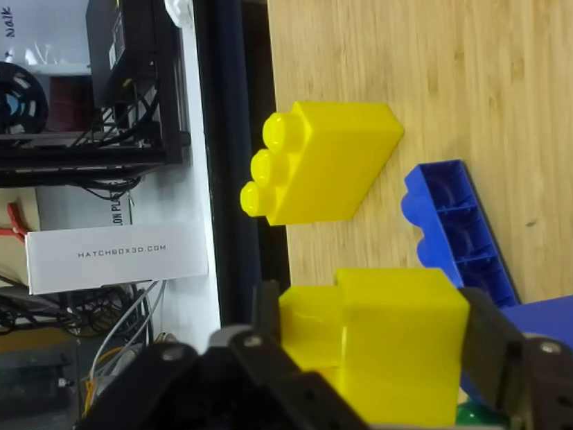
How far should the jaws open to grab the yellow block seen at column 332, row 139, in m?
About 0.104 m
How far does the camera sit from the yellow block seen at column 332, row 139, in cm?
About 35.2 cm
